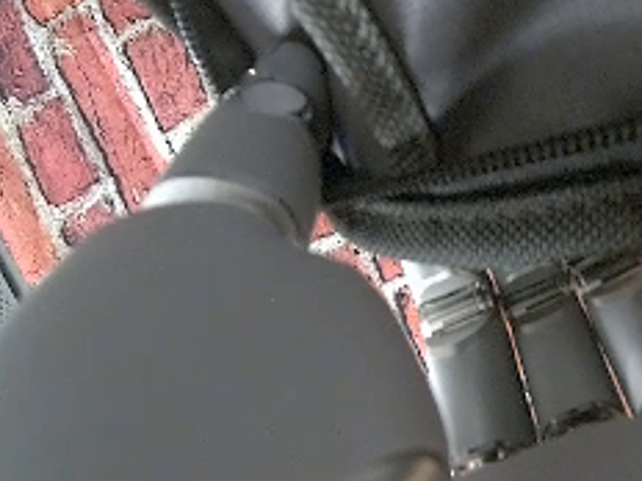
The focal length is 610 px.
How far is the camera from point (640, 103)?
0.08m

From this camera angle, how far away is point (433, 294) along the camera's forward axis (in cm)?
12.4

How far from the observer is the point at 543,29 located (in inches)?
3.38

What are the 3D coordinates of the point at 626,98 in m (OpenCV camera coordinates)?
(0.046, -0.020, 0.085)

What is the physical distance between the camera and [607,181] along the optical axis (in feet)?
0.29

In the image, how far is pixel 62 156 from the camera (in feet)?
2.22

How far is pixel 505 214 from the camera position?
3.80 inches

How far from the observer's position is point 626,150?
0.09m

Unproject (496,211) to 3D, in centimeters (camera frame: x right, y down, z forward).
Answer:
(2.9, -0.4, 9.7)

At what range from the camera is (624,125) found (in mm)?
85

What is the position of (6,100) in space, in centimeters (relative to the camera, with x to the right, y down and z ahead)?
(-27.4, -11.8, 69.8)

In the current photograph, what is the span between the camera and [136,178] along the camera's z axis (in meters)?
0.65
